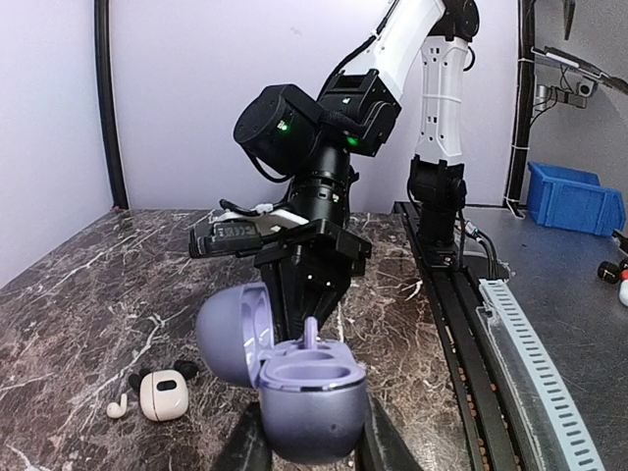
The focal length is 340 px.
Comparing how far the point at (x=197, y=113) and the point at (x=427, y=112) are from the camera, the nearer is the point at (x=427, y=112).
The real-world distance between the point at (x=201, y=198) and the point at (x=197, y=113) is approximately 8.5 in.
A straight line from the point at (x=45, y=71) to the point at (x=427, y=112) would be 30.1 in long.
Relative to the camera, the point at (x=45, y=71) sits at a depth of 20.2 in.
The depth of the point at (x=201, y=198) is 32.4 in.
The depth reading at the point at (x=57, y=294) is 16.6 in.
